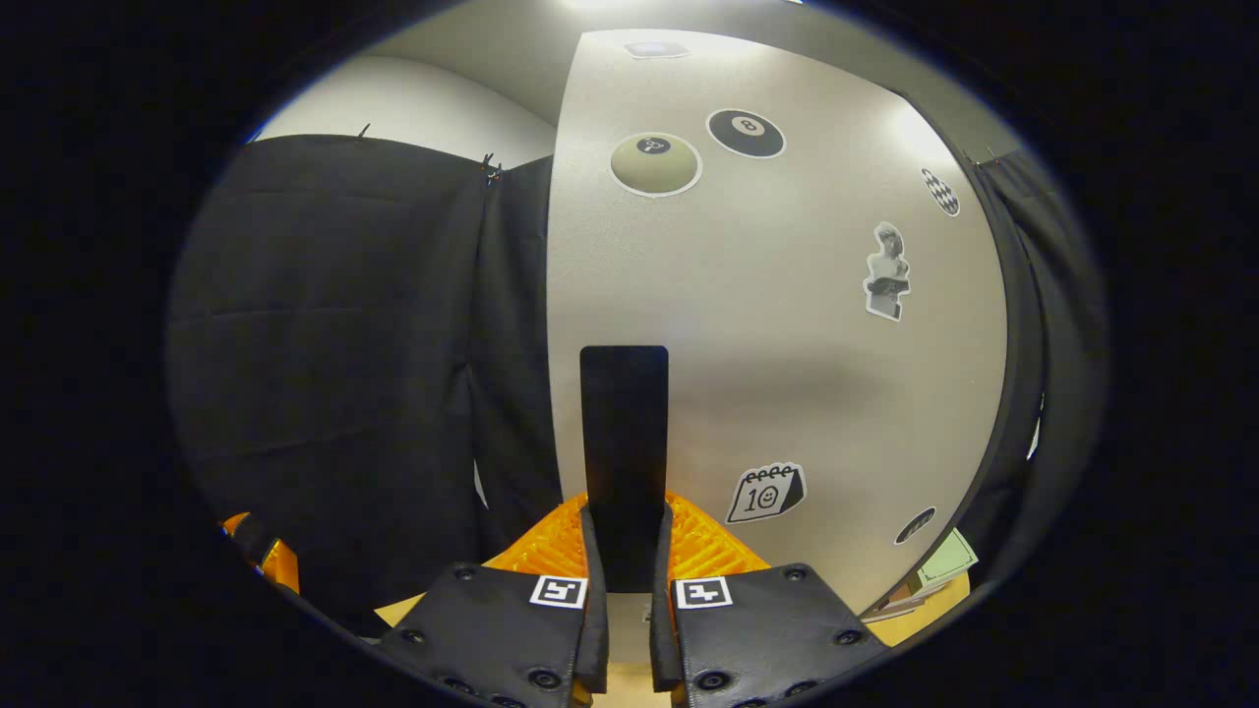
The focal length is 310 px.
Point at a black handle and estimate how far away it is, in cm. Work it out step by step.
Location: (624, 462)
Opposite edges: (586, 469), (666, 469)
Span in the image = 666 − 586 = 80 px
True span ≈ 3.2 cm
Depth = focal length × true span / span in the image = 310 × 3.2 / 80 = 12.4 cm
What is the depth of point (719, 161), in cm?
13.9
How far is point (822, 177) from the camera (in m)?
0.137
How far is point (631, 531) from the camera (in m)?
0.119
